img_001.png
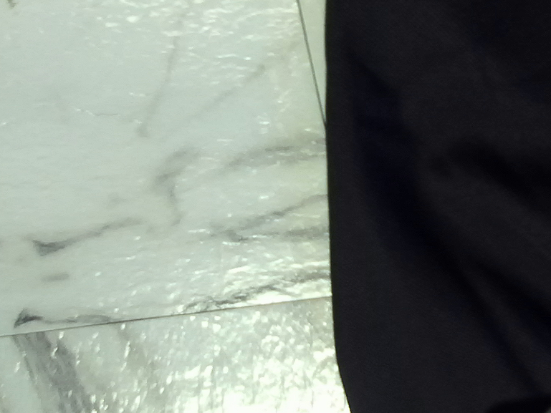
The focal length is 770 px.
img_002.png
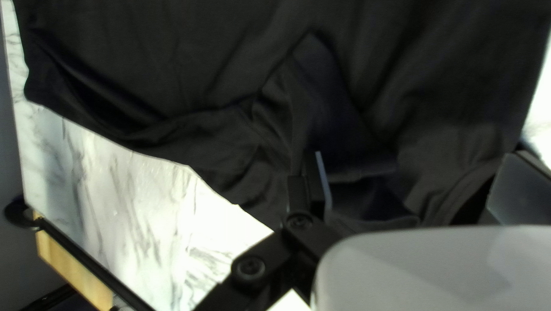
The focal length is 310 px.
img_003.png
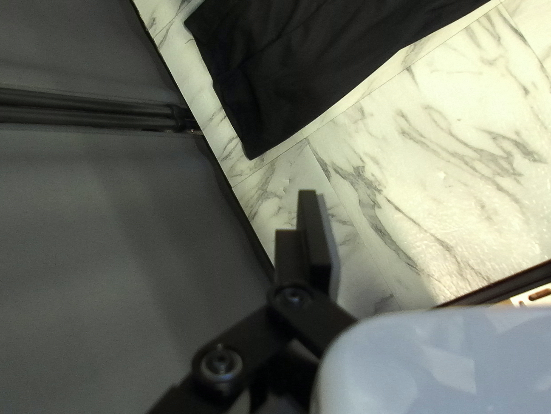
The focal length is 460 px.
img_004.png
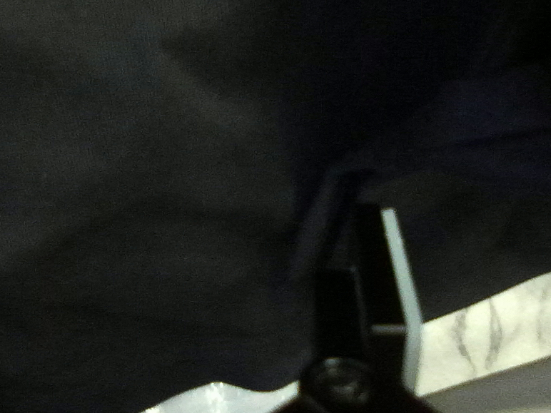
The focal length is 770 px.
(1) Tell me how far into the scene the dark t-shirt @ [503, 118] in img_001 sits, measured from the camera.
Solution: Around 19.3 cm.
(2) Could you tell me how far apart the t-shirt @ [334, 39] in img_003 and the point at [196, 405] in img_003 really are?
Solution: Around 65.5 cm.
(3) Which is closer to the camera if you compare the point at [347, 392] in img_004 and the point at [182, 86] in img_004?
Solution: The point at [347, 392] in img_004.
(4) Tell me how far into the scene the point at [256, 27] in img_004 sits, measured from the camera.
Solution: Around 15.6 cm.
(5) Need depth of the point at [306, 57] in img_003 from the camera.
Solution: Around 68.8 cm.
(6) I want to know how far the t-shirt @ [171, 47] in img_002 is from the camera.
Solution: Around 36.6 cm.
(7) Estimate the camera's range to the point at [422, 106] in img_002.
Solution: Around 23.5 cm.
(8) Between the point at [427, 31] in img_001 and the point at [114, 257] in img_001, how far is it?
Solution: Around 13.1 cm.
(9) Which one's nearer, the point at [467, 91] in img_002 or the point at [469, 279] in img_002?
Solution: The point at [469, 279] in img_002.
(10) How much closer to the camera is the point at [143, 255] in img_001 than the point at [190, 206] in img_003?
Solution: 45.1 cm.
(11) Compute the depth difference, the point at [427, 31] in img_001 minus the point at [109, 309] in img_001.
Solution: Around -7.5 cm.
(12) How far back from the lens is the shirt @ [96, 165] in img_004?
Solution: Around 16.5 cm.
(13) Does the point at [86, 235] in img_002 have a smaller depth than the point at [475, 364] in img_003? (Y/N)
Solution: N.
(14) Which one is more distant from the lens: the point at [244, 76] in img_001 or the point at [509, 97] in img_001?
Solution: The point at [244, 76] in img_001.
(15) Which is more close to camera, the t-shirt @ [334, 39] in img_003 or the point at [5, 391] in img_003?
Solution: The point at [5, 391] in img_003.
